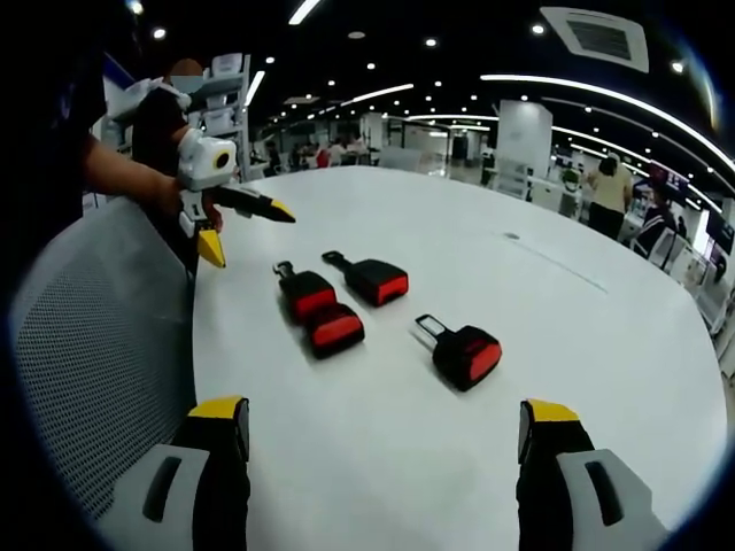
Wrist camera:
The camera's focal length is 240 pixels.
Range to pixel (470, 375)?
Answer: It's roughly 17.2 cm from the lens.
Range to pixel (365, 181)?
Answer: It's roughly 102.7 cm from the lens.
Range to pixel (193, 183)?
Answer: It's roughly 22.6 cm from the lens.
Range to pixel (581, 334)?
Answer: It's roughly 22.3 cm from the lens.
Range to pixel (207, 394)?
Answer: It's roughly 16.5 cm from the lens.
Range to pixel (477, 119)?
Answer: It's roughly 465.4 cm from the lens.
